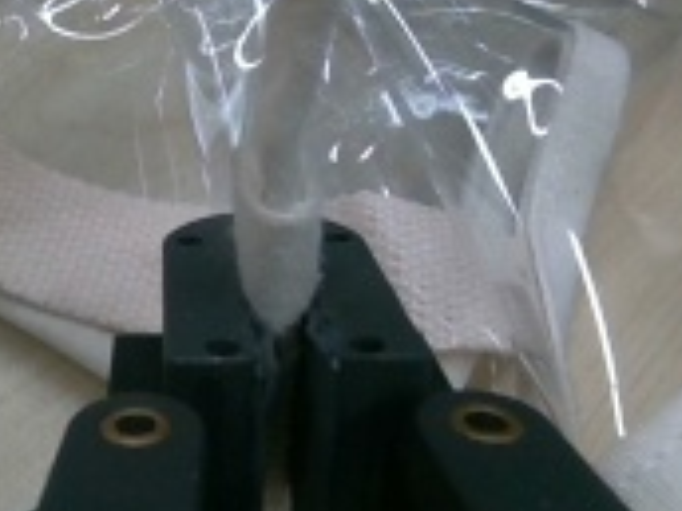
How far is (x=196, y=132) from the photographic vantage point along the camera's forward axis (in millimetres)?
155

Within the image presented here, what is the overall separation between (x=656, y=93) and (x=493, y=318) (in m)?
0.08

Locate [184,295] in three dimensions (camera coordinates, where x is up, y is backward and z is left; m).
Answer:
(-0.004, -0.083, 0.015)

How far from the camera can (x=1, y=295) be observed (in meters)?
0.11

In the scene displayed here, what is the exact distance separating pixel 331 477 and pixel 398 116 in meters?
0.10

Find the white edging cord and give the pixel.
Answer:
(283, 176)

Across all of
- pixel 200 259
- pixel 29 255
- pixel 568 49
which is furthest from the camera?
pixel 568 49

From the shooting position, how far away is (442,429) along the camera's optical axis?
0.07 m

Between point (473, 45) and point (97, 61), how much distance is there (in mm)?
77

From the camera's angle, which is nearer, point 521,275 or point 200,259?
point 200,259

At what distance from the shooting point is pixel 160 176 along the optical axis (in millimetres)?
145

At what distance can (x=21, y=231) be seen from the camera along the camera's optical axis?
0.11 m

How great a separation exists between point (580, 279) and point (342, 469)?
0.09m

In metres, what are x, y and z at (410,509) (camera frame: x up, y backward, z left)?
(-0.022, -0.076, -0.005)

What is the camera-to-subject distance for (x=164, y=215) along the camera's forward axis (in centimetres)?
12.7

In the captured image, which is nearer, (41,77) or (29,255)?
(29,255)

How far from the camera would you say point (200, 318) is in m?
0.08

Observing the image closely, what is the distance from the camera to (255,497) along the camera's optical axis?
77 mm
